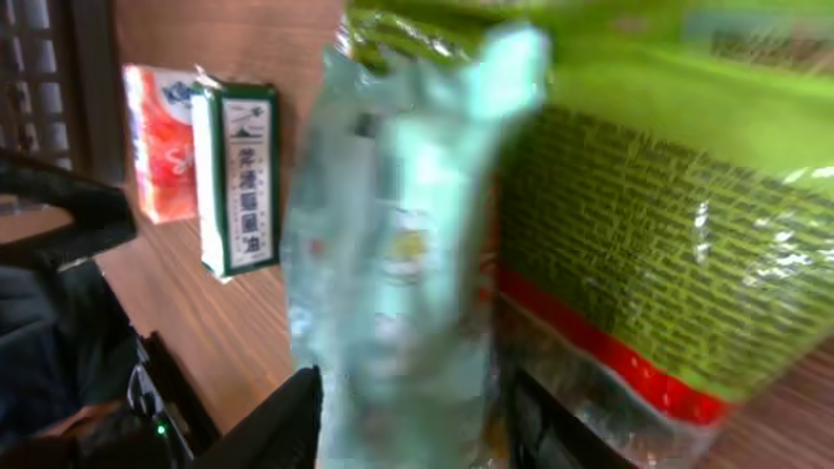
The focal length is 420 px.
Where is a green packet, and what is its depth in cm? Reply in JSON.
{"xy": [232, 106], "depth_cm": 19.1}
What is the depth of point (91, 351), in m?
1.06
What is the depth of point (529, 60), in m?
0.08
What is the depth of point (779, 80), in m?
0.07
